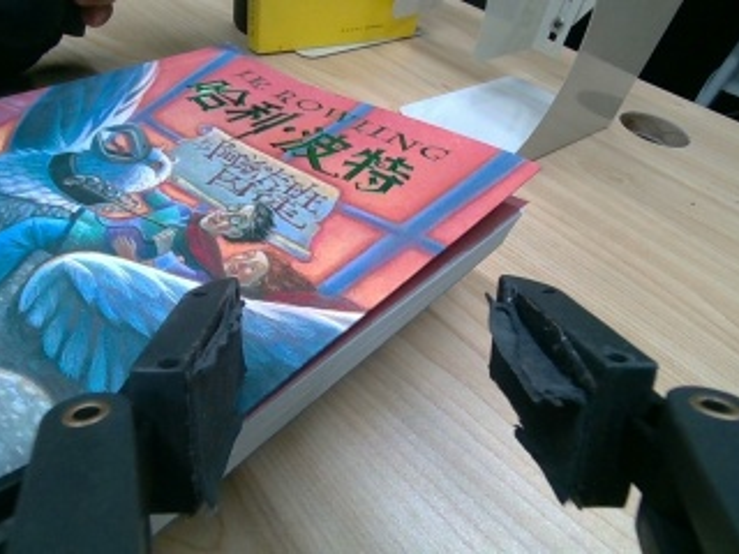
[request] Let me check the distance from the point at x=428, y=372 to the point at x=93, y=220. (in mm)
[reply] 126
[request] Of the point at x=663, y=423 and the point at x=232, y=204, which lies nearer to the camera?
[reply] point at x=663, y=423
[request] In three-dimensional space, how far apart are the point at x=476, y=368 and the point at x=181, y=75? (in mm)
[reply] 174
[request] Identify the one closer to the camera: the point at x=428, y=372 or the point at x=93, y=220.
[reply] point at x=93, y=220
